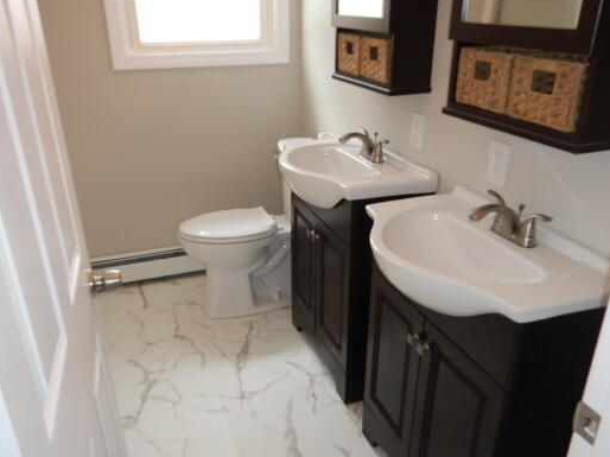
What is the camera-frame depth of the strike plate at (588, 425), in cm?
76.3
